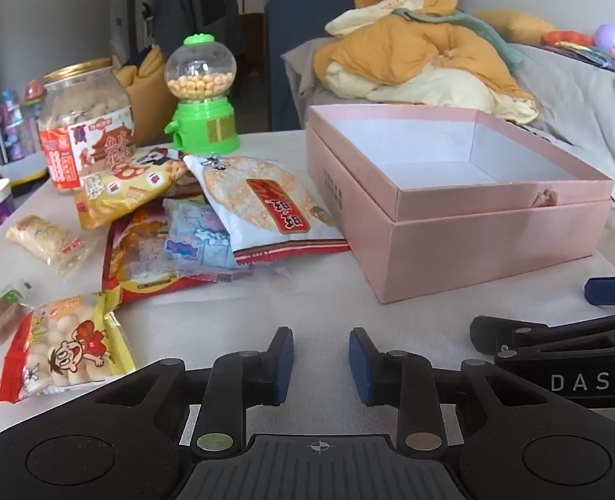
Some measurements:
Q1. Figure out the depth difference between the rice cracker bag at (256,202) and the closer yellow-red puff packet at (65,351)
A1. 2.9 in

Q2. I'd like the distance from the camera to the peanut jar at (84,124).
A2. 11.6 in

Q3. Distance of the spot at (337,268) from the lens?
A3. 8.6 in

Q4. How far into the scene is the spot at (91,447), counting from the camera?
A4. 2.0 in

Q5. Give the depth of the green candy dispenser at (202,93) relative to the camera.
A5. 14.3 in

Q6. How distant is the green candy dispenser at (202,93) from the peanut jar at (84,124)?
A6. 5.5 in

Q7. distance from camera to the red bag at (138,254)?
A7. 8.2 in

